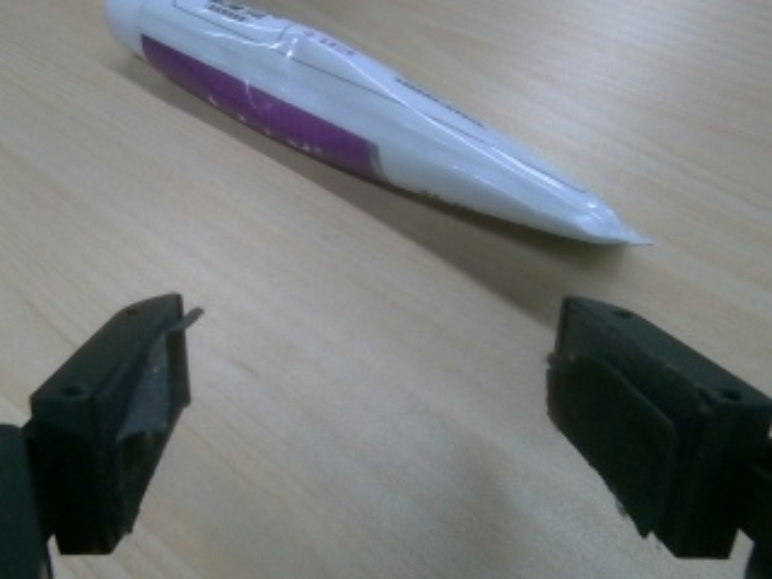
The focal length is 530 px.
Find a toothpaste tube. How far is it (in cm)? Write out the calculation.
Position in the image: (266, 66)
Opposite edges: (351, 171), (399, 76)
Size in the image = sqrt((399 - 351)^2 + (171 - 76)^2) = 106 px
Physical size ≈ 3.1 cm
Depth = focal length * physical size / size in the image = 530 * 3.1 / 106 = 15.5 cm
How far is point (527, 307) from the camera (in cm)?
15.1
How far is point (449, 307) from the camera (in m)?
0.151
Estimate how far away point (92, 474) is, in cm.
6.4
